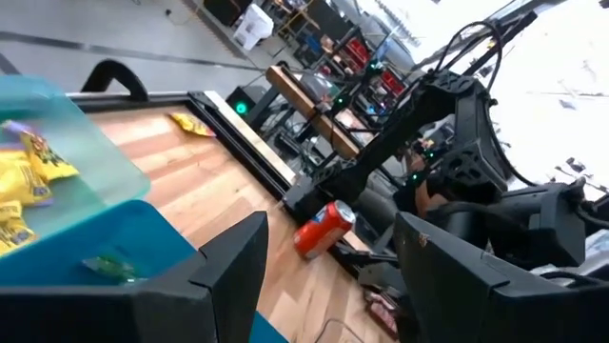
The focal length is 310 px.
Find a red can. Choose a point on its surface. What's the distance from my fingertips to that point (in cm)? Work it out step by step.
Where the fingertips would meet: pixel (335, 228), depth: about 11.0 cm
Red can: pixel (324, 227), depth: about 57.9 cm
Forward = object depth - fingertip depth = 57.9 - 11.0 = 46.9 cm
Right of the fingertips: about 2.5 cm
Down from the fingertips: about 8.0 cm
Total distance = sqrt(forward^2 + right^2 + down^2) = sqrt(46.9^2 + 2.5^2 + 8.0^2) = 47.6 cm
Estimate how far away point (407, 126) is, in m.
0.59
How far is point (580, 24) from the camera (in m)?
3.08
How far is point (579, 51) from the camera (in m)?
3.44
